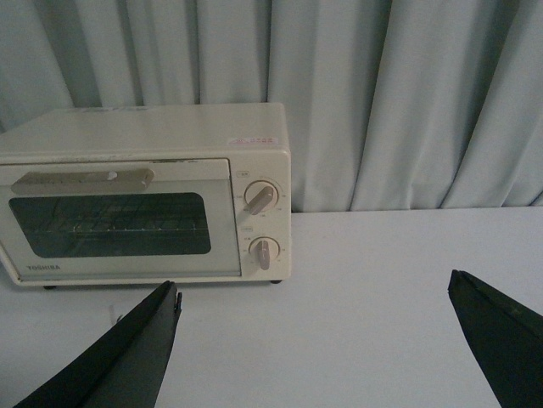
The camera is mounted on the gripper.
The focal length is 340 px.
The spot at pixel <331, 237> is at a depth of 56 cm.
The spot at pixel <512, 221> is at a depth of 59 cm.
The spot at pixel <147, 30> is at a depth of 45 cm.
The spot at pixel <36, 240> is at a depth of 40 cm.
The spot at pixel <426, 356> is at a depth of 37 cm.
